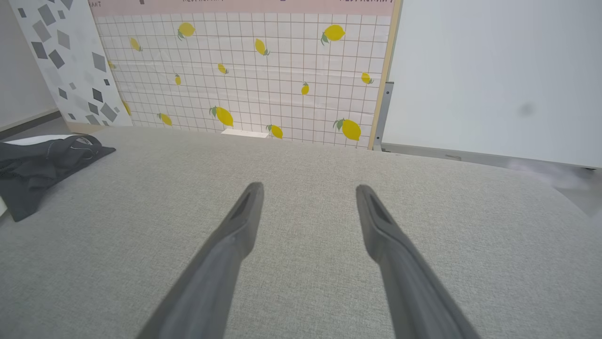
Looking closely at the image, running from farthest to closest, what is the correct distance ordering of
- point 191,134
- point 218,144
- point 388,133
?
point 388,133 → point 191,134 → point 218,144

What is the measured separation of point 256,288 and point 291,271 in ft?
0.133

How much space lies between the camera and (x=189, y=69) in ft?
3.296

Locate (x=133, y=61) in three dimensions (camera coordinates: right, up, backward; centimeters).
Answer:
(-77.2, 48.5, -104.0)

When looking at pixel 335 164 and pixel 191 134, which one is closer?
pixel 335 164

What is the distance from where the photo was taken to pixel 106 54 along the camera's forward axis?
1.048 metres

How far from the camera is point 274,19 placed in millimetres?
840

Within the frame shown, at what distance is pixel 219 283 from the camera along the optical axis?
6.7 centimetres

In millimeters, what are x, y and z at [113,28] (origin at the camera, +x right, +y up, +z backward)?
(-827, 606, -977)

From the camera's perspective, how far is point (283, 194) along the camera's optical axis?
354mm

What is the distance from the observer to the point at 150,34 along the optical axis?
37.76 inches

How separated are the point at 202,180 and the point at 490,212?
44.7cm

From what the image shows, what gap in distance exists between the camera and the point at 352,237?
0.952ft

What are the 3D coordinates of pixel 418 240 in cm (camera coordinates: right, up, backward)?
(14.5, -9.1, -28.8)

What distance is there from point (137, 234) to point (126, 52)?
1116 millimetres

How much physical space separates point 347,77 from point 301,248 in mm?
775

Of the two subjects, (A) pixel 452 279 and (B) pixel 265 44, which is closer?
(A) pixel 452 279

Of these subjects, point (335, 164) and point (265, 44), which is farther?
point (265, 44)

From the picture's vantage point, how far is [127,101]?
45.91 inches

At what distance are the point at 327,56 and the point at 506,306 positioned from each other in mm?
855

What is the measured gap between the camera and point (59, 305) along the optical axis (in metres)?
0.224

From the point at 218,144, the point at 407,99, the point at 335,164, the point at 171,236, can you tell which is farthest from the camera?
the point at 407,99

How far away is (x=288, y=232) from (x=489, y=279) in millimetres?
232
